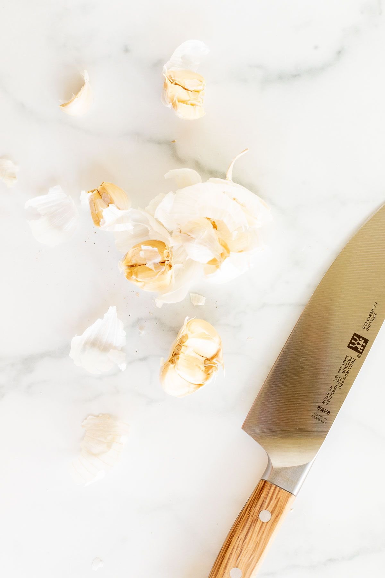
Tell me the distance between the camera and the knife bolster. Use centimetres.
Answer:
Its depth is about 33.5 centimetres.
